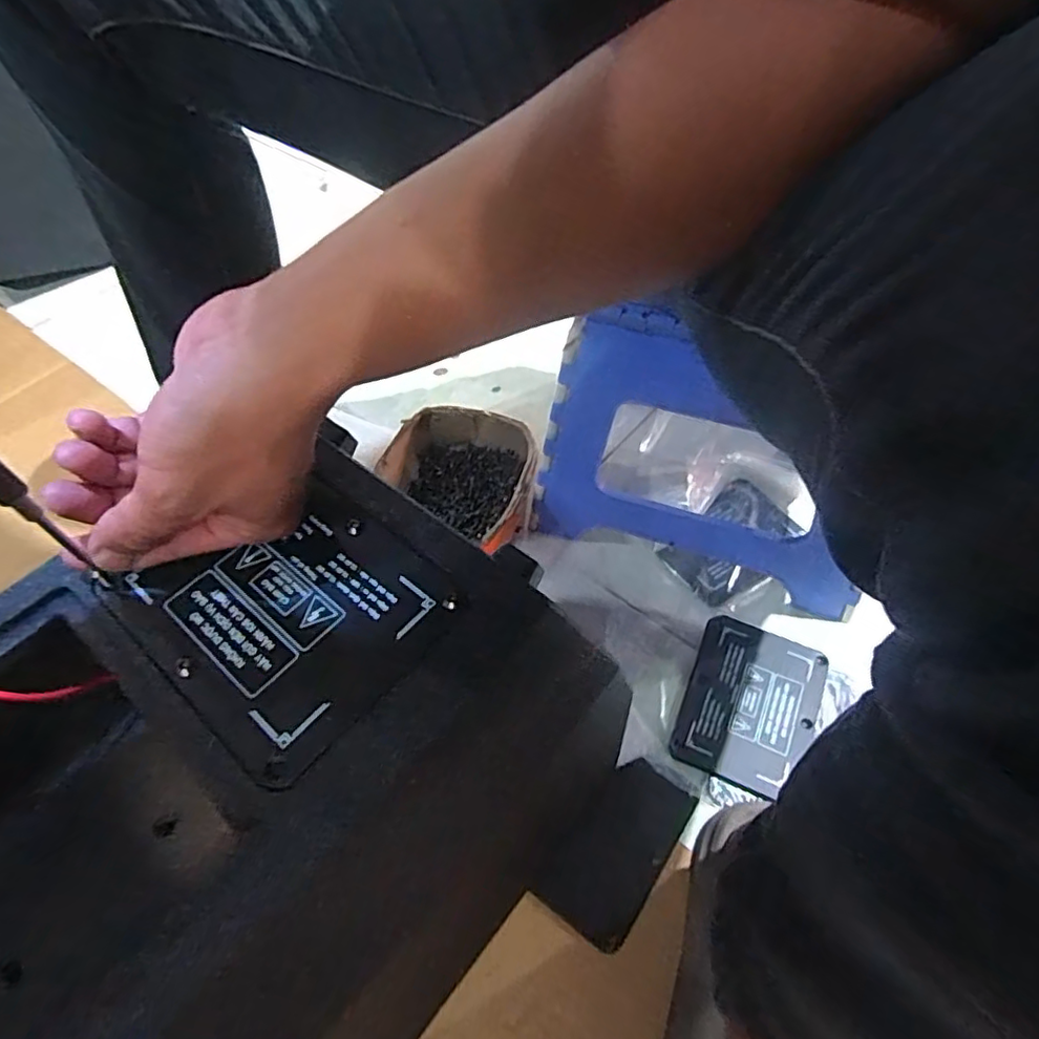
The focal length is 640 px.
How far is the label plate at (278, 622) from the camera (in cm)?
27.1
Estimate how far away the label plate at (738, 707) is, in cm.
54.5
